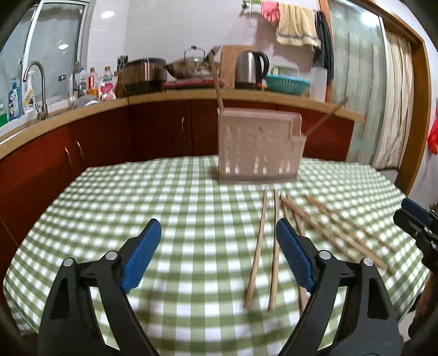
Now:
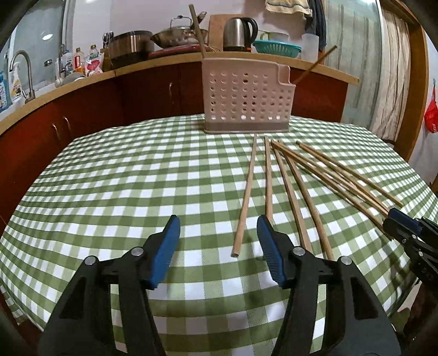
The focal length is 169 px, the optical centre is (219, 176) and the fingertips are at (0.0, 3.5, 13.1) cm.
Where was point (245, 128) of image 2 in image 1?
[257, 180]
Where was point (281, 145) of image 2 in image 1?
[289, 201]
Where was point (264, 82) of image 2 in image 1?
[277, 137]
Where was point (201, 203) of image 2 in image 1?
[218, 261]
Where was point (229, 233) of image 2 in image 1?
[241, 288]
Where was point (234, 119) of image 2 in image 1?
[247, 172]
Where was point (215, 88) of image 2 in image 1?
[230, 141]
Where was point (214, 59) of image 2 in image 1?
[231, 114]
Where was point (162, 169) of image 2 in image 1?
[180, 222]
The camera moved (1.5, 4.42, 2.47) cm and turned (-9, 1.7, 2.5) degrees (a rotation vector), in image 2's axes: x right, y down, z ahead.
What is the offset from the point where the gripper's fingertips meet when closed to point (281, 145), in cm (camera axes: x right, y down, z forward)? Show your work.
In image 1: (289, 201)
Lens distortion: too large to triangulate
Depth ≈ 26.8 cm
Right of the camera ≈ 10.6 cm
Down from the camera ≈ -5.2 cm
Offset = (right, down, depth) - fingertips = (10.6, -5.2, 26.8) - (0.0, 3.5, 13.1) = (10.6, -8.7, 13.7) cm
Would the fingertips close on that exact spot? no
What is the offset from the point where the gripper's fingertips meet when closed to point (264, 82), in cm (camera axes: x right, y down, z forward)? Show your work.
In image 1: (277, 137)
Lens distortion: too large to triangulate
Depth ≈ 26.4 cm
Right of the camera ≈ 8.2 cm
Down from the camera ≈ -17.0 cm
Offset = (right, down, depth) - fingertips = (8.2, -17.0, 26.4) - (0.0, 3.5, 13.1) = (8.2, -20.5, 13.3) cm
Would the fingertips close on that exact spot? no
